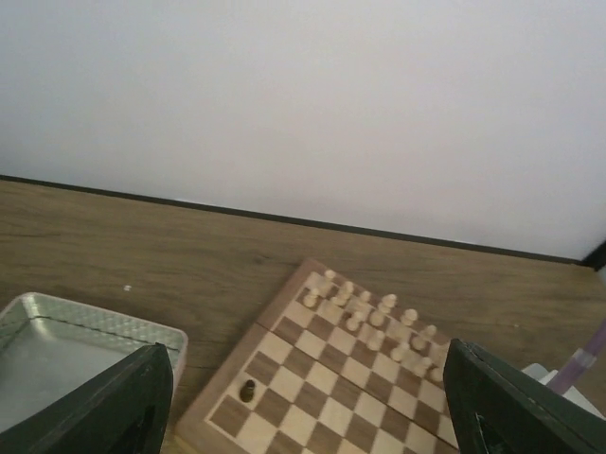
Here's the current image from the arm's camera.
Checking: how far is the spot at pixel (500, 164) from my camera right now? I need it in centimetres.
63.0
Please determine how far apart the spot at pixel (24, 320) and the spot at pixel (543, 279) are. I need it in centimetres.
82.7
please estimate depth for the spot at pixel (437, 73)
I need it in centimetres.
51.1
